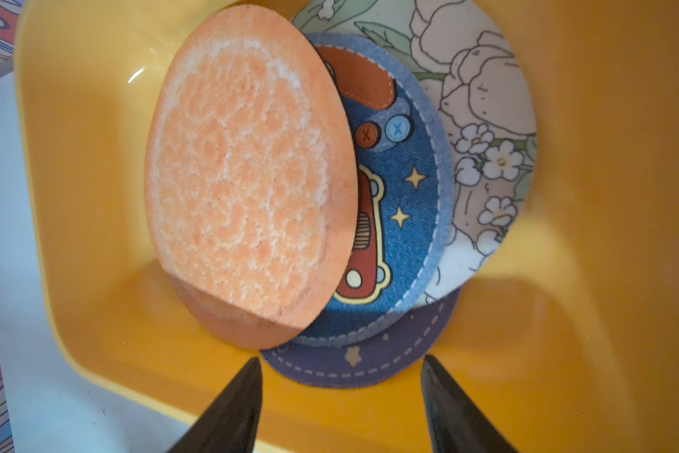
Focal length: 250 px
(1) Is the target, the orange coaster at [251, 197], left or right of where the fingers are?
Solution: left
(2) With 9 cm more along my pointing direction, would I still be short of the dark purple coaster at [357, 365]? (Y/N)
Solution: N
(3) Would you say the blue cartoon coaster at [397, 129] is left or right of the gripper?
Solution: right
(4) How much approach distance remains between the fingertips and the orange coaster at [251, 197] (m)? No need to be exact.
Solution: 0.09
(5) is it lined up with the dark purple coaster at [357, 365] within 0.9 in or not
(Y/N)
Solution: N
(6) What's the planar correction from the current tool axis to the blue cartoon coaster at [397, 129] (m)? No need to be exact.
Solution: 0.02 to the right and 0.07 up
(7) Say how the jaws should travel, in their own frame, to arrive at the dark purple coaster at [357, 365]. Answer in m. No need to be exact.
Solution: 0.01 to the right, 0.05 down and 0.04 forward
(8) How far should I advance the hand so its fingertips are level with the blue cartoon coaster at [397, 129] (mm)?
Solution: 76
